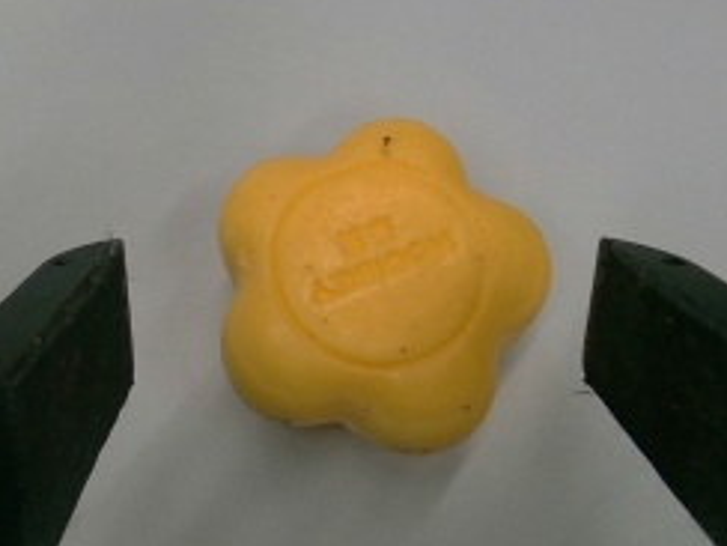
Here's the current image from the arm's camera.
range to the yellow flower-shaped soap at pixel x=382, y=287 = 11.5 cm.
depth to the spot at pixel x=573, y=478 = 14.2 cm.
the spot at pixel x=707, y=186 z distance from camera = 16.5 cm.
distance from camera to the spot at pixel x=224, y=413 = 14.0 cm.
farther from viewpoint the spot at pixel x=487, y=478 vs the spot at pixel x=686, y=25 = The spot at pixel x=686, y=25.
the spot at pixel x=609, y=22 camera depth = 17.9 cm.
distance from camera to the spot at pixel x=19, y=67 = 16.3 cm.
